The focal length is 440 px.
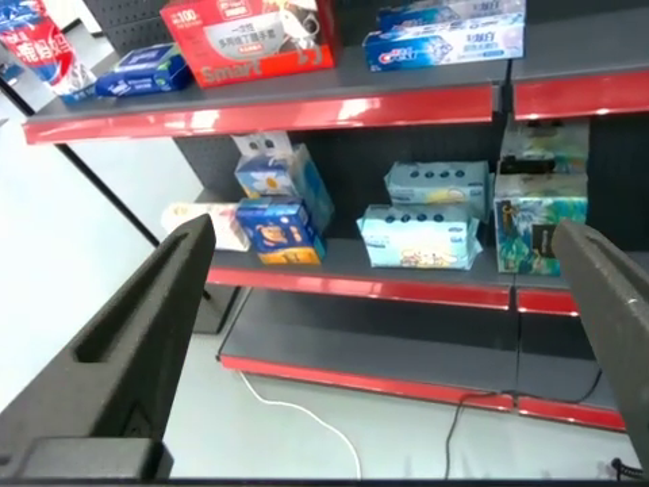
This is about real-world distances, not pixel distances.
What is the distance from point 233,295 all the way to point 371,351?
0.623 meters

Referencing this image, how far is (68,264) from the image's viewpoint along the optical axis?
7.103ft

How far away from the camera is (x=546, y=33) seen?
0.536 metres

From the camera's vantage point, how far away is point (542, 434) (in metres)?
1.015

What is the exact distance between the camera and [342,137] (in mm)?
953

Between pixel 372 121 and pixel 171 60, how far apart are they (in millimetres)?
390

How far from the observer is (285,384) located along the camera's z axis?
1.308 meters

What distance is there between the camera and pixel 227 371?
142.5 cm

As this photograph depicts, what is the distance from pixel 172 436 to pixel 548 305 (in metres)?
1.130

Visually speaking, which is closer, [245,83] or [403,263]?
[245,83]

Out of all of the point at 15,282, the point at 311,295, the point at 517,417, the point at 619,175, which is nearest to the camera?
the point at 619,175

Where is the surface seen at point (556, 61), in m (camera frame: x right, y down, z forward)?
(0.266, -0.208, 0.489)

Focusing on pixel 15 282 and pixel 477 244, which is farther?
pixel 15 282

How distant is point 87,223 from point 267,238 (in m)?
1.751

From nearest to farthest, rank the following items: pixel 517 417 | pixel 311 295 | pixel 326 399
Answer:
1. pixel 517 417
2. pixel 326 399
3. pixel 311 295

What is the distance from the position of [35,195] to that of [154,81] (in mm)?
2384

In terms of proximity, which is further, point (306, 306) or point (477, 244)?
point (306, 306)

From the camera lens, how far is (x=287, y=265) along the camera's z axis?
97.5 centimetres

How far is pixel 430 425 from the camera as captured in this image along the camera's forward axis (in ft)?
3.614

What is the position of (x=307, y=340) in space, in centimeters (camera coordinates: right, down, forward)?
(-4.6, 27.8, 126.4)

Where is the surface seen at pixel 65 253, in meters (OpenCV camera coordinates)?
(-1.257, 0.051, 2.228)

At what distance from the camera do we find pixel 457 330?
1133mm

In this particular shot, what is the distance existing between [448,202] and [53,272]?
2.025 metres
